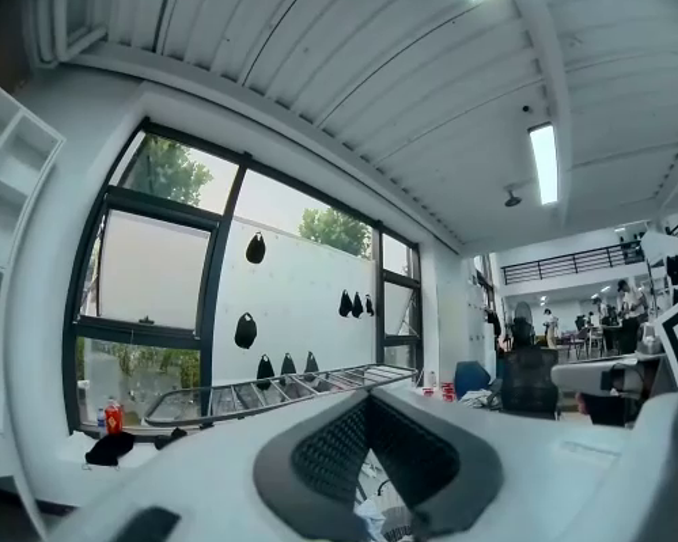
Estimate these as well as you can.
- the point at (336,211) z-depth (meters): 2.23
- depth to the point at (521,173) (meters): 1.67
- the point at (503,247) camera range (meters): 2.95
- the point at (325,228) camera distance (meters): 2.09
